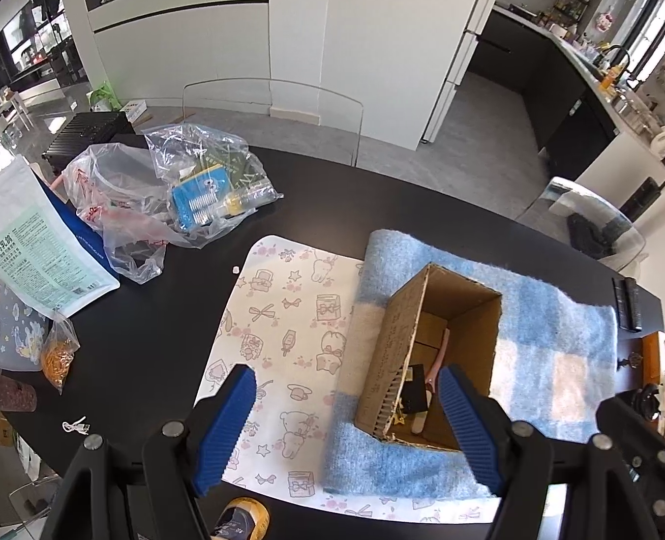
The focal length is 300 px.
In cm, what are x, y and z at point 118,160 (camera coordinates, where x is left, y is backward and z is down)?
(40.8, -44.3, -21.4)

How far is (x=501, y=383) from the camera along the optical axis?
14.98 inches

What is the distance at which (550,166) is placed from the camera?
1.565 metres

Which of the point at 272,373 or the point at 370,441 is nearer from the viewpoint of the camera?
the point at 370,441

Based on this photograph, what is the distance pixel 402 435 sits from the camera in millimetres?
337

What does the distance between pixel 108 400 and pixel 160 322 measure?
0.163 m

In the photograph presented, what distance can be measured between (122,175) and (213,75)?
138.1 cm

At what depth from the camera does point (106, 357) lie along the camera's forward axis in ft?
1.237

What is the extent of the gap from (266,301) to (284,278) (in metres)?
0.044

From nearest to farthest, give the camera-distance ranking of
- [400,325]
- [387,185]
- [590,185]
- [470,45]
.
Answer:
1. [400,325]
2. [387,185]
3. [470,45]
4. [590,185]

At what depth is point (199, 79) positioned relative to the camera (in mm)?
1440

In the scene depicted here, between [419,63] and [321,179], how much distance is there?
1058 mm

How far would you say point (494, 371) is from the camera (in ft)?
1.265

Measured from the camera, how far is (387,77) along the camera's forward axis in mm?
1232

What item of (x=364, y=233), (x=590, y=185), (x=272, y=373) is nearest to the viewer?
(x=272, y=373)

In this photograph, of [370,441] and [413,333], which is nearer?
[413,333]

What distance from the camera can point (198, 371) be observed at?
386 mm

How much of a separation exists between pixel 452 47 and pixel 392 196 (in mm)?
1044

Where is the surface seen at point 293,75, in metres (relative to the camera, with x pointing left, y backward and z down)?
(0.215, -1.341, -1.022)

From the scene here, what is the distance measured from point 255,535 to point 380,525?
185 mm

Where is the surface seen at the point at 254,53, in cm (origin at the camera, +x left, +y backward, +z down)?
(42.0, -124.3, -113.0)

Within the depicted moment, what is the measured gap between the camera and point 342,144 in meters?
1.554

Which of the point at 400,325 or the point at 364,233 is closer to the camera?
the point at 400,325
